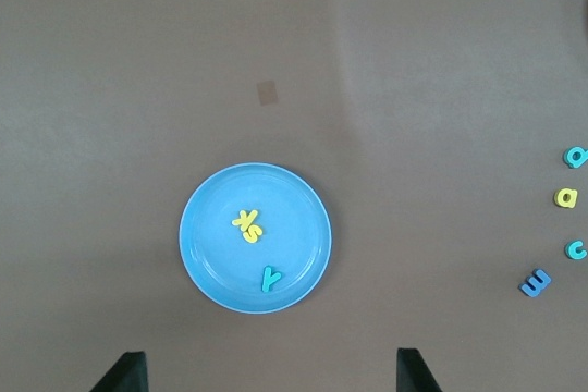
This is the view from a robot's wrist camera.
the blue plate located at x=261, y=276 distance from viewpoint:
56.7 centimeters.
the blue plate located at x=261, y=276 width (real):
19.7 centimeters.
